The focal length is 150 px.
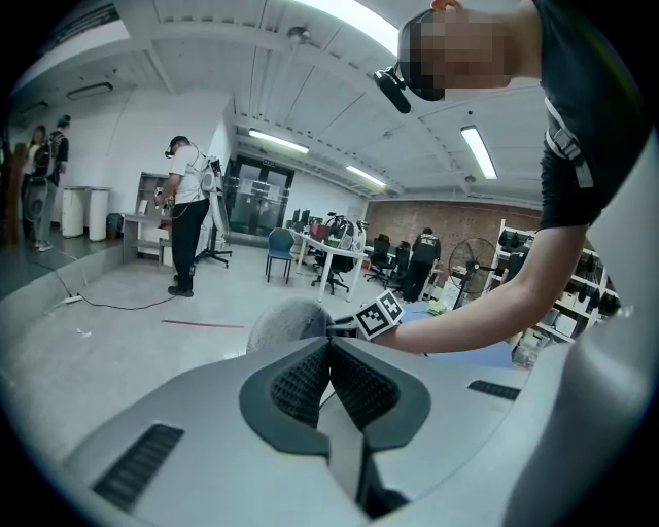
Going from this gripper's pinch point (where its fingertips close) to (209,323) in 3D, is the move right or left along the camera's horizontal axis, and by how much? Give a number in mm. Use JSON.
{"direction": "left", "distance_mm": 1088}

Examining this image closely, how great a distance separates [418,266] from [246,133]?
497.2cm

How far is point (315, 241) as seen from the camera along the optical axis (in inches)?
97.61

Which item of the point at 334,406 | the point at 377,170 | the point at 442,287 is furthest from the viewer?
the point at 377,170

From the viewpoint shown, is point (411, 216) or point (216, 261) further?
point (411, 216)

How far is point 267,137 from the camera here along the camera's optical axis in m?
2.43

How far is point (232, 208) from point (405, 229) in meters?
5.53

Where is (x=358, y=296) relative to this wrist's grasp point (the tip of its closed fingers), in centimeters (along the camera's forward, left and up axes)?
(264.8, -52.7, -60.2)

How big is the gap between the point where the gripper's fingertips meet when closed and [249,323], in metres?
1.55

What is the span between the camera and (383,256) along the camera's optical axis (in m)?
4.12

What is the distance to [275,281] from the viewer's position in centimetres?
246.7

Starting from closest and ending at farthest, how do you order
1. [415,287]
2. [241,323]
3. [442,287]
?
1. [241,323]
2. [415,287]
3. [442,287]

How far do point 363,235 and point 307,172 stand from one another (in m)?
4.02

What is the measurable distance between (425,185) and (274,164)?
4434 millimetres

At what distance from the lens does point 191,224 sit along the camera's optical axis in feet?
3.94

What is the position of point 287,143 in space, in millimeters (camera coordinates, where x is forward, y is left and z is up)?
(2622, 831, 2352)

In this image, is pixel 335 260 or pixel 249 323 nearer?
pixel 249 323

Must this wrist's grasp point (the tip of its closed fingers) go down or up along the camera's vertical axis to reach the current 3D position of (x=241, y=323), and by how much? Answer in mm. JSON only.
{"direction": "down", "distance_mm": 542}

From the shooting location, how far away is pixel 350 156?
351.1 centimetres

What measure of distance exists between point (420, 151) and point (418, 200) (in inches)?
72.35

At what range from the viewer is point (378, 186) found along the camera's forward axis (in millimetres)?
4930

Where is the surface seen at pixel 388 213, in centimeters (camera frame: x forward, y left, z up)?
(503.2, -203.6, 163.5)

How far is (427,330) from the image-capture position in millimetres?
240

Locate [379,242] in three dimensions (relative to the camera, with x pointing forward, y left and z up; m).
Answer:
(4.037, -1.339, 0.500)

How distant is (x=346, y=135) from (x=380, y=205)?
10.316 feet

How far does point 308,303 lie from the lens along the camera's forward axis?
1.229 ft

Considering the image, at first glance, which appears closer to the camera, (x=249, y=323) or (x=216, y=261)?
(x=249, y=323)
